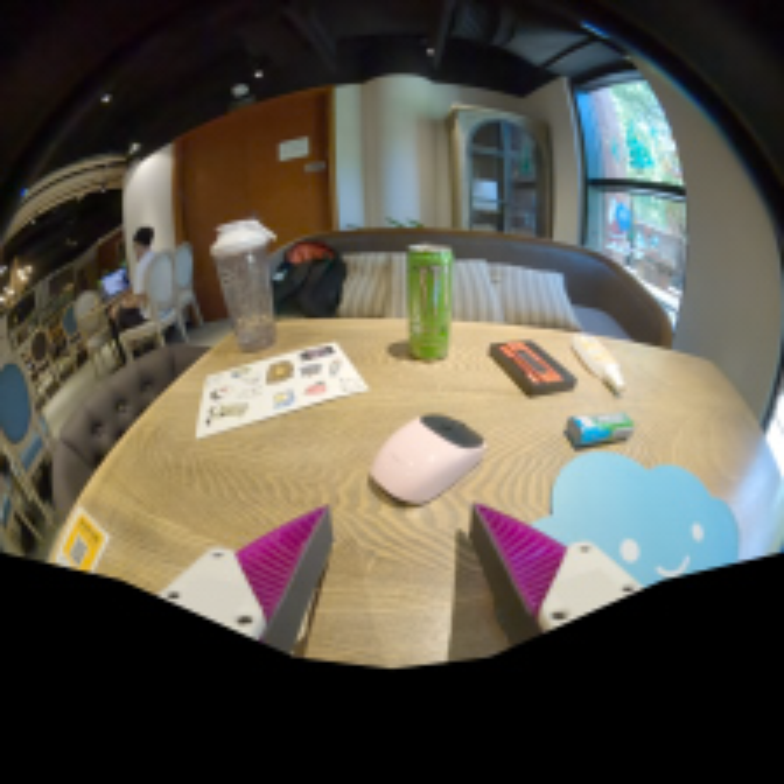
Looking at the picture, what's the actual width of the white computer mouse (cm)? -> 6.2
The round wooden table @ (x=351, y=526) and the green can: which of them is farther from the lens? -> green can
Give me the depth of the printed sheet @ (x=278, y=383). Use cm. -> 38.3
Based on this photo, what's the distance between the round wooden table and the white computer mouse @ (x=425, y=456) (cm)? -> 7.7
